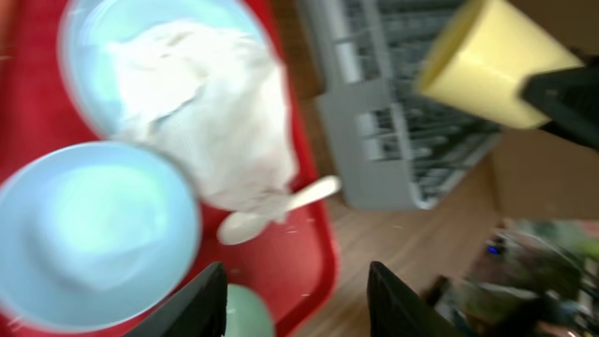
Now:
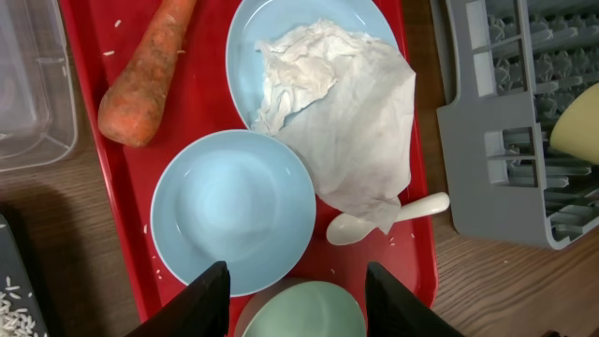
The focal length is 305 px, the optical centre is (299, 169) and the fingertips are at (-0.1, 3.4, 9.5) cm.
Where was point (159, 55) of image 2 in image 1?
out of view
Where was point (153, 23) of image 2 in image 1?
out of view
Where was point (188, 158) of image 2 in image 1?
[31, 182]
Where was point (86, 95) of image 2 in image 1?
out of view
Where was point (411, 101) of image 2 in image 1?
[281, 94]
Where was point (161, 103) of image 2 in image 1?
out of view
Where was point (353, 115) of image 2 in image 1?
[228, 113]
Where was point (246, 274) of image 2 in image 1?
[131, 296]
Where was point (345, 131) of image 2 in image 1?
[222, 130]
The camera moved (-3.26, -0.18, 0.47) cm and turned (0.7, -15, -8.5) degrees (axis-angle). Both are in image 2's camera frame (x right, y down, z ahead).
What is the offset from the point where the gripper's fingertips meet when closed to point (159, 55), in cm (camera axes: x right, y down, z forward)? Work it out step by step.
Match in image 1: out of view, so can't triangulate
Depth ≈ 21.0 cm
Right of the camera ≈ -9.8 cm
Down from the camera ≈ -8.0 cm
From the fingertips = (right, down, depth) − fingertips = (-9.8, -8.0, 21.0) − (-0.1, 3.4, 9.5) = (-9.7, -11.4, 11.5) cm
Between the fingers? no
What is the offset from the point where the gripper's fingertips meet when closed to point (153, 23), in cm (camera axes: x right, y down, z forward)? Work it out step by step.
Match in image 1: out of view, so can't triangulate
Depth ≈ 21.4 cm
Right of the camera ≈ -10.4 cm
Down from the camera ≈ -10.4 cm
From the fingertips = (right, down, depth) − fingertips = (-10.4, -10.4, 21.4) − (-0.1, 3.4, 9.5) = (-10.3, -13.8, 11.9) cm
Between the fingers? no
